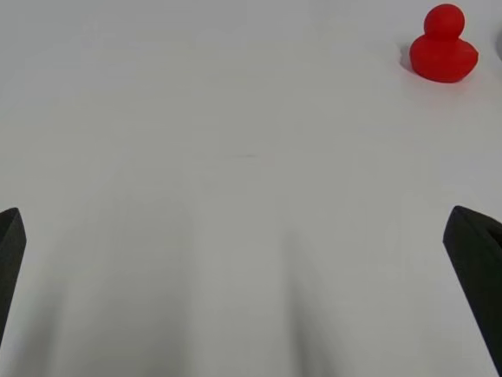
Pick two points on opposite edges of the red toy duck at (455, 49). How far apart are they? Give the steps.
Physical size ~ 4.1 cm
Edge pixels: (424, 33), (477, 61)
Size in the image = sqrt((477 - 424)**2 + (61 - 33)**2) = 60 px
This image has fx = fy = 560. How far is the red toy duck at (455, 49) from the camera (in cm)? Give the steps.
Distance from the camera = focal length * physical size / size in the image = 560 * 4.1 / 60 = 38.3 cm
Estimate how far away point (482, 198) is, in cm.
29.5
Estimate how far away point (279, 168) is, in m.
0.313
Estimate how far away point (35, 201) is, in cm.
28.9
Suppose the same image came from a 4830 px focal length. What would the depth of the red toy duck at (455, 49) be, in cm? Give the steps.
Distance from the camera = focal length * physical size / size in the image = 4830 * 4.1 / 60 = 330.1 cm
